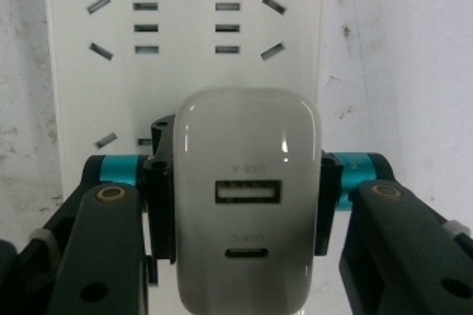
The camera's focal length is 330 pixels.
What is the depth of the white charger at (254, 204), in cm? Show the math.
Actual size ≈ 3.5 cm
Opposite edges: (176, 204), (317, 204)
Apparent size = 317 - 176 = 141 px
Distance = focal length * actual size / apparent size = 330 * 3.5 / 141 = 8.2 cm
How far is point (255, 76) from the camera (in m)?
0.102
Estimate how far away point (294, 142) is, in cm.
7.9
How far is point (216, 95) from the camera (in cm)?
7.9
